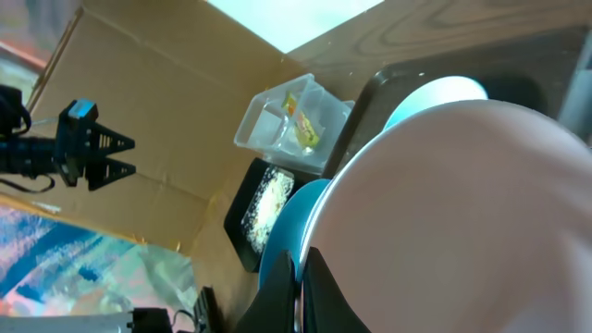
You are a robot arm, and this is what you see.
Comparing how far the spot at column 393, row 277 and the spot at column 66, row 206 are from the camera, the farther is the spot at column 66, row 206.
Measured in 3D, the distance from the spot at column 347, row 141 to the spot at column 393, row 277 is 14.6 in.
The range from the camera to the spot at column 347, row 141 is 19.2 in.
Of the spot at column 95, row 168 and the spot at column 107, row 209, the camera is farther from the spot at column 107, row 209.
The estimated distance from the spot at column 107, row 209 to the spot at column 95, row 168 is 21.6 in.
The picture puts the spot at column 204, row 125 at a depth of 40.9 in.
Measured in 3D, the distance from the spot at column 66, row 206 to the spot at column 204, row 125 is 19.4 in.
